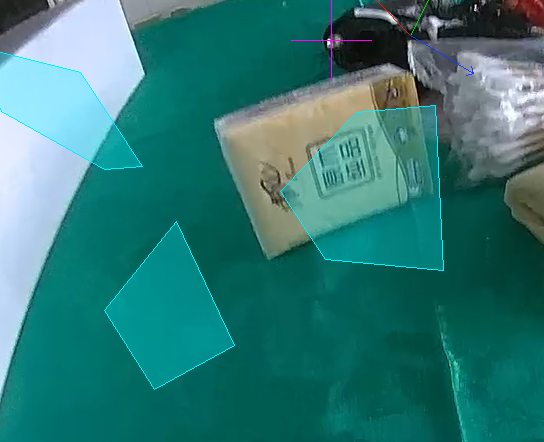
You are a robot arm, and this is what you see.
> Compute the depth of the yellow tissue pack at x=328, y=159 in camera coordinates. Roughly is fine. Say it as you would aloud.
Eighteen centimetres
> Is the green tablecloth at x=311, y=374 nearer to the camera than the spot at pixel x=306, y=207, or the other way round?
The green tablecloth at x=311, y=374
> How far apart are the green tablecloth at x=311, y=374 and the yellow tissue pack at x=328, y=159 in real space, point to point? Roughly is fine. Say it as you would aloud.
Eight centimetres
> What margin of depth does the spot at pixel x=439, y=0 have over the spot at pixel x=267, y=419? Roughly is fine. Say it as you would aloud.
Eighteen centimetres
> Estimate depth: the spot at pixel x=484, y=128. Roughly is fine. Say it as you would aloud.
Eighteen centimetres
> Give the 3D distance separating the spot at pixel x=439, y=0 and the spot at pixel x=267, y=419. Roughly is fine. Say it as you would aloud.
Thirty centimetres
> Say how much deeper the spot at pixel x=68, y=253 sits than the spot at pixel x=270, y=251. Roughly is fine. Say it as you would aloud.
Six centimetres
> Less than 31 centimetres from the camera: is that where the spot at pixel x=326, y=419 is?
Yep
